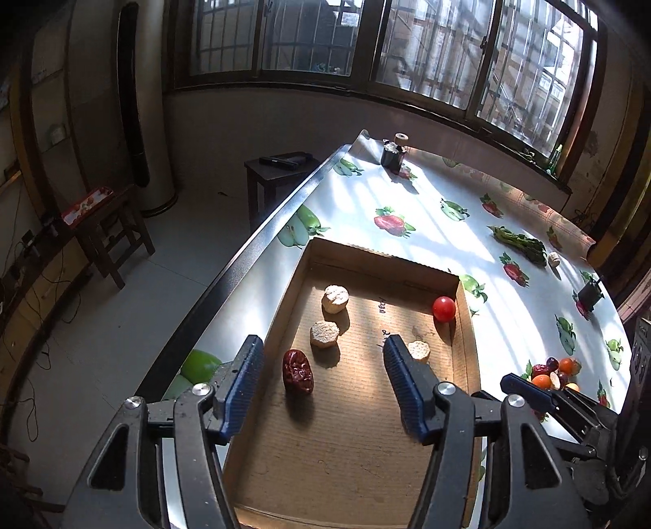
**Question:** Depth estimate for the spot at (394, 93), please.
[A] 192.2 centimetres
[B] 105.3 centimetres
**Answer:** B

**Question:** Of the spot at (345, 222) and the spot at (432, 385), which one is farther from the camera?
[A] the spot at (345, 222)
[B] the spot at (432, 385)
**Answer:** A

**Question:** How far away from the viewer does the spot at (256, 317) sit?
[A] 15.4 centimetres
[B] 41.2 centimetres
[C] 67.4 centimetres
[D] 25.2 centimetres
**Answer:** D

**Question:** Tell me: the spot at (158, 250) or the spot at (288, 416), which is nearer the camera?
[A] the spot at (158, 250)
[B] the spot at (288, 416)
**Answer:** B

